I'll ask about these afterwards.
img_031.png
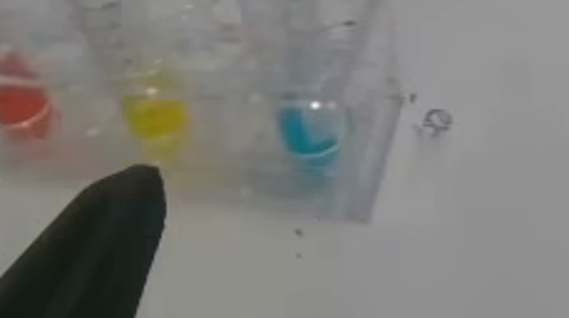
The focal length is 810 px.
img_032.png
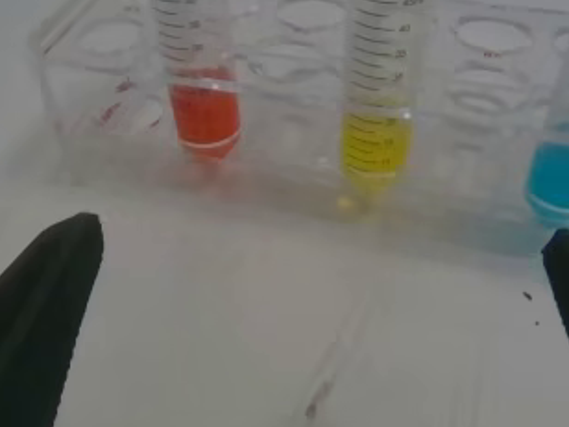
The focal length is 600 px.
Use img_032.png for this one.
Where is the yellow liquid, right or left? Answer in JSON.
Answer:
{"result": "right"}
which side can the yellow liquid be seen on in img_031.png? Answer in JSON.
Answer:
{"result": "left"}
